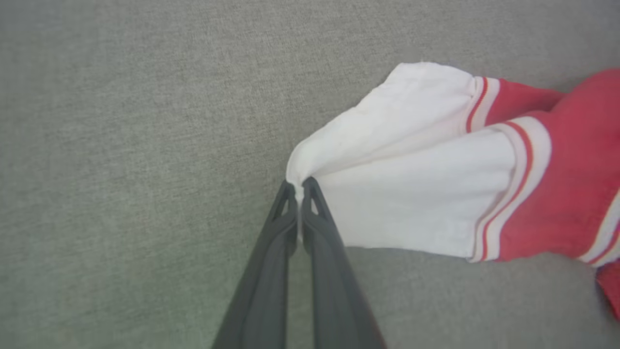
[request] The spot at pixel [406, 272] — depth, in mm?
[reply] The spot at pixel [406, 272] is at a depth of 127 mm.
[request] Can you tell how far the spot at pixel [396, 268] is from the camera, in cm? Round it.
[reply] The range from the camera to the spot at pixel [396, 268] is 13 cm.
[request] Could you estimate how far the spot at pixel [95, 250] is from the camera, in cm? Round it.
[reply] From the lens, the spot at pixel [95, 250] is about 11 cm away.
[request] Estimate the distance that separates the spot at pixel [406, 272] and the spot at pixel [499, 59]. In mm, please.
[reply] distance from the spot at pixel [406, 272] to the spot at pixel [499, 59] is roughly 173 mm
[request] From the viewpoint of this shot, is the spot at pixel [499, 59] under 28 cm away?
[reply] yes
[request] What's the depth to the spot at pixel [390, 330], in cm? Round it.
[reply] The distance from the camera to the spot at pixel [390, 330] is 12 cm.
